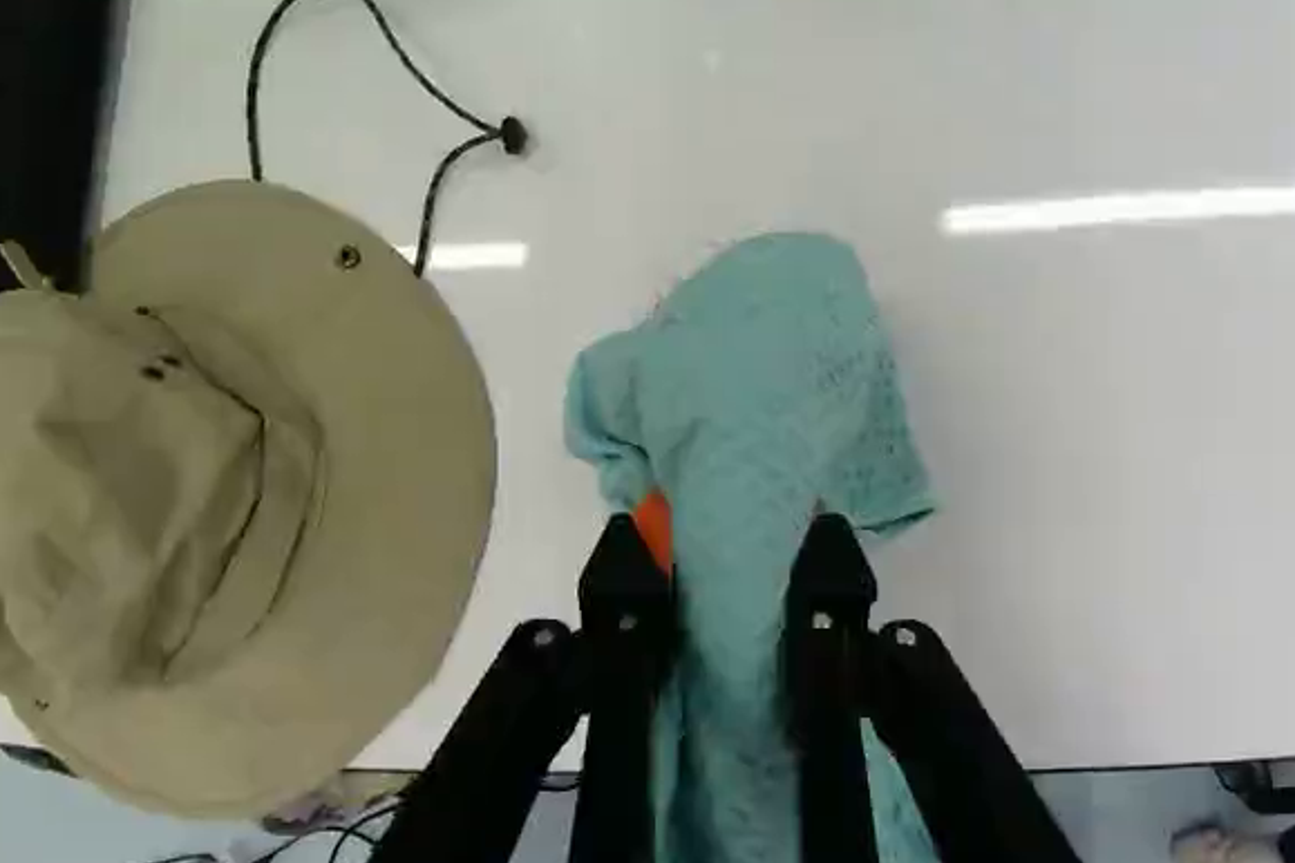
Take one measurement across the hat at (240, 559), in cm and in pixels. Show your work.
Physical size ≈ 32.9 cm
Endpoints: (240, 182), (240, 819)
Size in pixels = 819 - 182 = 637 px
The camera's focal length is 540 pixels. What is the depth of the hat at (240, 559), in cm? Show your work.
Distance = focal length × physical size / size in pixels = 540 × 32.9 / 637 = 27.9 cm
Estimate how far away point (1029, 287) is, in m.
0.252
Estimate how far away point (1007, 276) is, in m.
0.254
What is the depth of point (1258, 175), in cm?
24.6
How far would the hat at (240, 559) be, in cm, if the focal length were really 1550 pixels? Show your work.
Distance = focal length × physical size / size in pixels = 1550 × 32.9 / 637 = 80.1 cm
